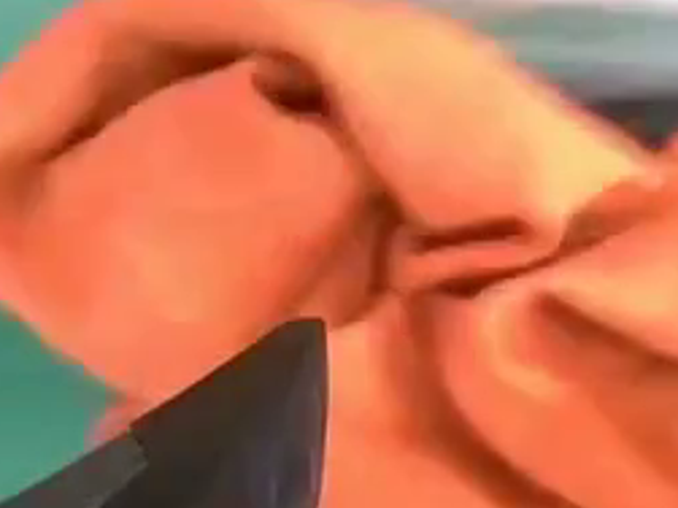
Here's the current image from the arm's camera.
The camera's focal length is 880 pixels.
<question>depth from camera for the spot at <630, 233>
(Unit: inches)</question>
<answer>6.5 inches</answer>
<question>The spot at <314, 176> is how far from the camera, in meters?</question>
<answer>0.175 meters</answer>
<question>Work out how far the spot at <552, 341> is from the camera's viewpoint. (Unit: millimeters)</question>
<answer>165 millimeters</answer>
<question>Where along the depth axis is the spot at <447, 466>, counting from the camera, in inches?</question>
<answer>6.5 inches</answer>
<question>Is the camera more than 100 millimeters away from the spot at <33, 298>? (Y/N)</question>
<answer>Y</answer>
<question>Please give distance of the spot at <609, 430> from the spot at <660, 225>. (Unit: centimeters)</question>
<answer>4.1 centimeters</answer>
